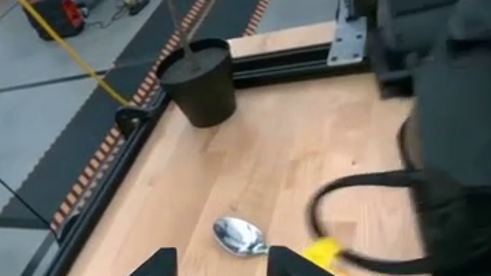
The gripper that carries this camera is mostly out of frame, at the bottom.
Tell me how much farther the gripper must advance to line up with the silver-bowled metal spoon located at (238, 234). Give it in cm.
approximately 34.9 cm

Is the silver-bowled metal spoon located at (238, 234) left or right of the gripper, and by how much? Give it in cm.
right: 4.7 cm

